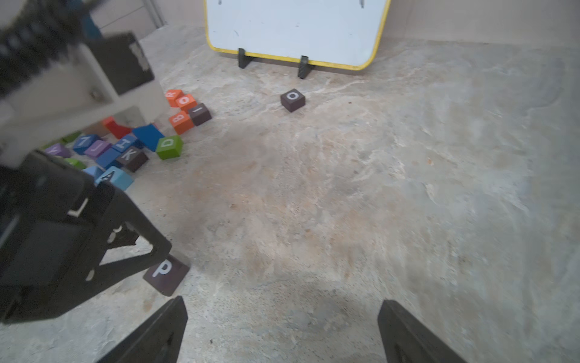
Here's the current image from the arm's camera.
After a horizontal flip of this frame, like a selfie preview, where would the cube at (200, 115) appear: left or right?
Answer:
right
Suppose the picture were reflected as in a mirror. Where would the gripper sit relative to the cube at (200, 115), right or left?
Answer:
left
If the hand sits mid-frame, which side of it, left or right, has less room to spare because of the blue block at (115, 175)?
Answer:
left
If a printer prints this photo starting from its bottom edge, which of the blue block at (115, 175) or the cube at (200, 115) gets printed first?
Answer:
the blue block
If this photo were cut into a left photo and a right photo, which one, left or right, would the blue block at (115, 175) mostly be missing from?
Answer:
right
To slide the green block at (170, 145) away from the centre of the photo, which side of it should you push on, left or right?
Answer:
right
